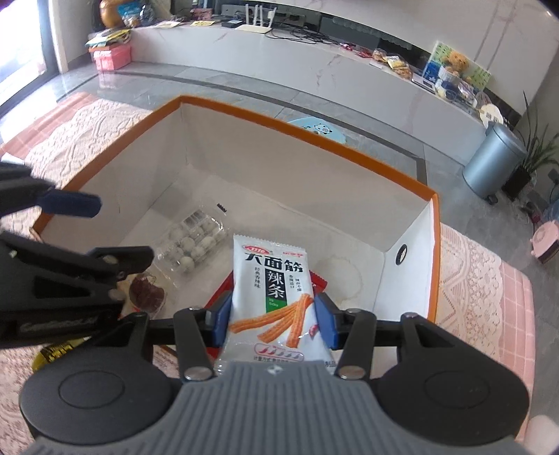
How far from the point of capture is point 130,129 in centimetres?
20.7

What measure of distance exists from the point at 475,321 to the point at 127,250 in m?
0.400

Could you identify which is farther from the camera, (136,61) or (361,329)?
(136,61)

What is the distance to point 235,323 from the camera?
0.123m

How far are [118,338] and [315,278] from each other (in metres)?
0.201

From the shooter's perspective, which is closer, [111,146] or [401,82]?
[111,146]

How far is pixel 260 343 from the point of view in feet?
0.383

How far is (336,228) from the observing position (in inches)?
12.26

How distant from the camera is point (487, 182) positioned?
3.424ft

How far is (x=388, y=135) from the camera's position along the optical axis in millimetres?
1245

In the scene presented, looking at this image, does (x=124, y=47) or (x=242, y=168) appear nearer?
(x=242, y=168)

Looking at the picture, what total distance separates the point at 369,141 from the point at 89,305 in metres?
1.309

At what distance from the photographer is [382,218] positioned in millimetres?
266

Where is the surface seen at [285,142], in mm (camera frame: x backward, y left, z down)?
(-246, -8, -91)

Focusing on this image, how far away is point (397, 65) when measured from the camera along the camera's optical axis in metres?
1.112

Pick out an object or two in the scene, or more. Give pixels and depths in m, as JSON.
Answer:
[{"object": "white spicy-strip snack packet", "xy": [270, 280], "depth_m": 0.155}]

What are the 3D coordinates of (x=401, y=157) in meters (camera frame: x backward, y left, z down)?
(-1.151, -0.618, -0.385)

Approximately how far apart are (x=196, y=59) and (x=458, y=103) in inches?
64.15
